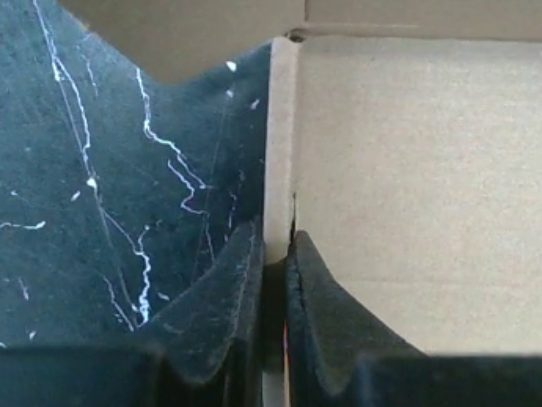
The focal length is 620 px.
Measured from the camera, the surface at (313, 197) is 16.5 cm away.
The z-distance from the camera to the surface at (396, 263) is 16.8 cm.
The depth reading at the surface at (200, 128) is 16.2 cm.
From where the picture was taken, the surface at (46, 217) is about 16.3 cm away.
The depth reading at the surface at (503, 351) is 17.5 cm.
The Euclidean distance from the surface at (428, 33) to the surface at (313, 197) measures 5.2 cm.
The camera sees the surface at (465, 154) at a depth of 16.3 cm.
